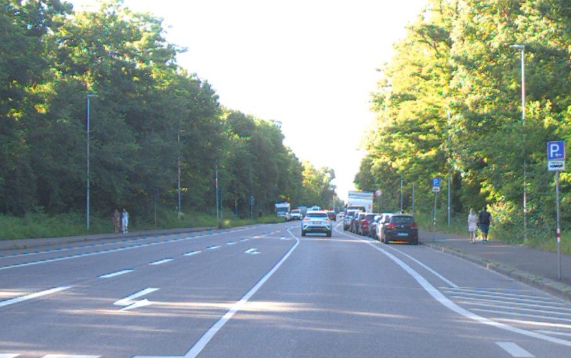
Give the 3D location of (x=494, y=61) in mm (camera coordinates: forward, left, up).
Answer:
(66300, -12587, 6750)

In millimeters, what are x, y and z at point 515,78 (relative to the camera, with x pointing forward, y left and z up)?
(55357, -11589, 4852)

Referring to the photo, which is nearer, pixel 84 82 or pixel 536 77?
pixel 536 77

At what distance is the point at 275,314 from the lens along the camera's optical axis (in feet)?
53.8

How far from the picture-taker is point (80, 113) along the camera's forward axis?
76519 mm

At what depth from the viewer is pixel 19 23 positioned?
64974mm

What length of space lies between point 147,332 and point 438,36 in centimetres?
6124

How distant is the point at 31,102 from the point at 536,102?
106 feet

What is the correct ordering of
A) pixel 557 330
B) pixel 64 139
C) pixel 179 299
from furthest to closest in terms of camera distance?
pixel 64 139 > pixel 179 299 > pixel 557 330

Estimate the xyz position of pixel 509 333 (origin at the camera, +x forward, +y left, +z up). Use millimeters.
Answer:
(14691, -3011, -1972)

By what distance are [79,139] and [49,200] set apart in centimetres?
664

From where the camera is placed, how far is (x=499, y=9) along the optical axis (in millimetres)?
64902

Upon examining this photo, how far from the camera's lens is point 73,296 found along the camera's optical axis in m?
19.7

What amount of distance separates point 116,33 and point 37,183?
47.0 feet

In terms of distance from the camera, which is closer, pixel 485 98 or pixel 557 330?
pixel 557 330

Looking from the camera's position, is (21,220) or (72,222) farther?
(72,222)

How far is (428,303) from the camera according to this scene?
19.4m

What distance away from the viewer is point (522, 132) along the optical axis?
49.9m

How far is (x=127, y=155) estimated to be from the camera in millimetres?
79357

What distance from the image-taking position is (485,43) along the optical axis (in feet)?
214

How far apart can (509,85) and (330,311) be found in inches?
1587

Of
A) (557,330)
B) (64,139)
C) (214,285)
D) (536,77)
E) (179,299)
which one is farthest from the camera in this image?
(64,139)

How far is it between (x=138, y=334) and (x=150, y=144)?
65661 mm
